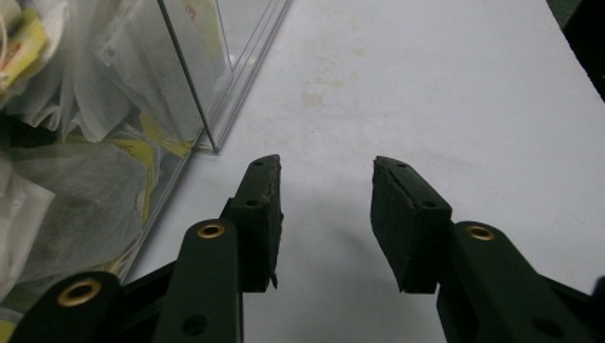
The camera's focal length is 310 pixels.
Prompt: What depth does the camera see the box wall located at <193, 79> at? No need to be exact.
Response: 11cm.

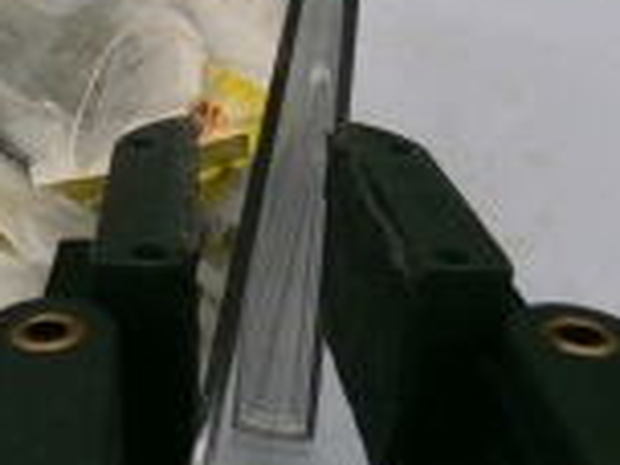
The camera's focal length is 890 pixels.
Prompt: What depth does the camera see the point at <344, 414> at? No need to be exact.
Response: 19cm.

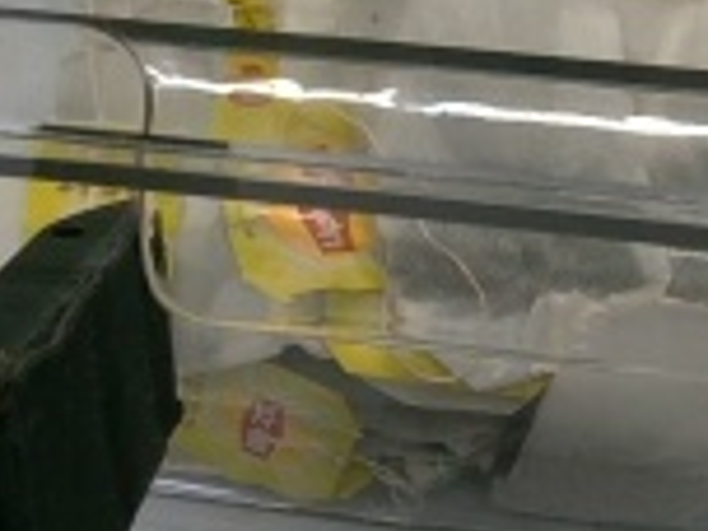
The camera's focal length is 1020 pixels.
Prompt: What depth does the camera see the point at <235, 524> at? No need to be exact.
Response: 18cm.

